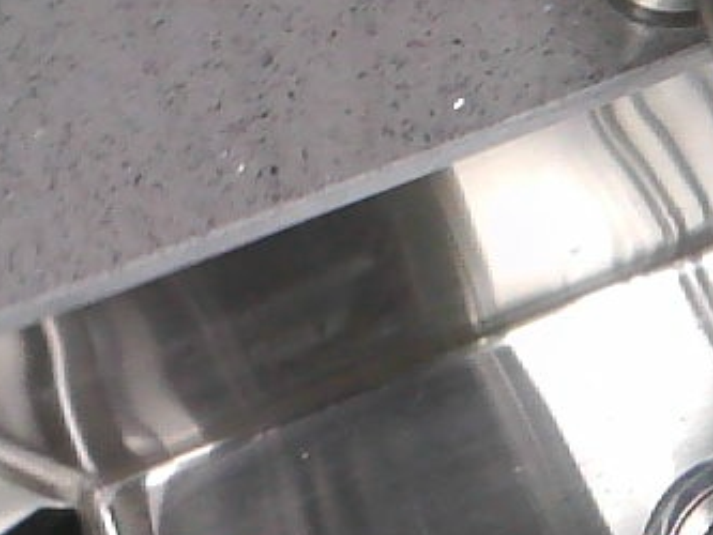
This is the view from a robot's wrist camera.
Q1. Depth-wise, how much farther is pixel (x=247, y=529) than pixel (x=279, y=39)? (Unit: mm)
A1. roughly 133mm

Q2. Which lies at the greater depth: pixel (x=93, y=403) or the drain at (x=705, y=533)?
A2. the drain at (x=705, y=533)

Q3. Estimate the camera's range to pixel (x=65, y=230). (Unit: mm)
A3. roughly 336mm

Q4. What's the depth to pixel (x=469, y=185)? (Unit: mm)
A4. roughly 359mm

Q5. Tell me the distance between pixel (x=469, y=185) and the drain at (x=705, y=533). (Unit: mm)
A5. roughly 231mm

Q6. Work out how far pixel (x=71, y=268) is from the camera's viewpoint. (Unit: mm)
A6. roughly 331mm

